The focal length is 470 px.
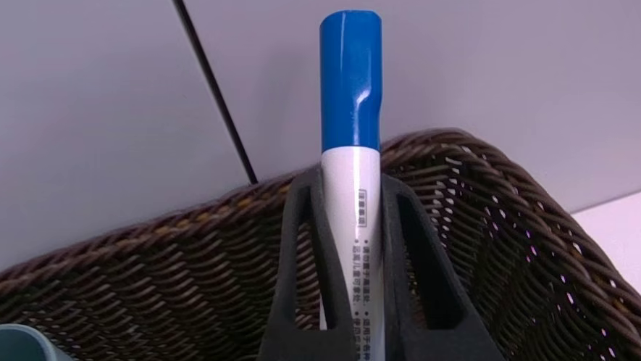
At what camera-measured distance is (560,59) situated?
22.5 cm

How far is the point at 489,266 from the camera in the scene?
22.3cm

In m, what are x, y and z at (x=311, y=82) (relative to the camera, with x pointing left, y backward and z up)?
(0.004, -0.201, 0.041)

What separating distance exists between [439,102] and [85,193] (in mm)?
169

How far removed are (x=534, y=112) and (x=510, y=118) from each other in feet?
0.043

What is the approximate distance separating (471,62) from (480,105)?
1.04 inches

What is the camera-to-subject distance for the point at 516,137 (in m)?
0.253

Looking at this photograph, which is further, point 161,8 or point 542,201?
point 542,201

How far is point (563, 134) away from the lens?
0.853 feet

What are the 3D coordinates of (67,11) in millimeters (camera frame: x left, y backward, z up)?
(86, -159, 57)

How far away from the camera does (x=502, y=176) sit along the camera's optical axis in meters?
0.206

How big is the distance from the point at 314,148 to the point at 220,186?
0.049 meters

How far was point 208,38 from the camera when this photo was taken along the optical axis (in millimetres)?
177

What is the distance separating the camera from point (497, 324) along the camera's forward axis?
8.82 inches

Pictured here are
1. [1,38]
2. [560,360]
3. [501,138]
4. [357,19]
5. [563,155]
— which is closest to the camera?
[357,19]

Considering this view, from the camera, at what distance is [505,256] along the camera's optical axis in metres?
0.210

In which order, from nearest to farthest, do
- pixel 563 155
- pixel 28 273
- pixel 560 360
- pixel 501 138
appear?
1. pixel 560 360
2. pixel 28 273
3. pixel 501 138
4. pixel 563 155

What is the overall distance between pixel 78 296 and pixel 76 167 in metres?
0.068

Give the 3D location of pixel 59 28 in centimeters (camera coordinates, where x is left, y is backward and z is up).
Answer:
(9.0, -16.1, 5.2)

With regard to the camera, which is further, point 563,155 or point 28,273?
point 563,155

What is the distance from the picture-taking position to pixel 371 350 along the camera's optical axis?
4.40 inches

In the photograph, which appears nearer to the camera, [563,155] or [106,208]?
[106,208]

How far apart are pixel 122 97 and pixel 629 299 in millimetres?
197
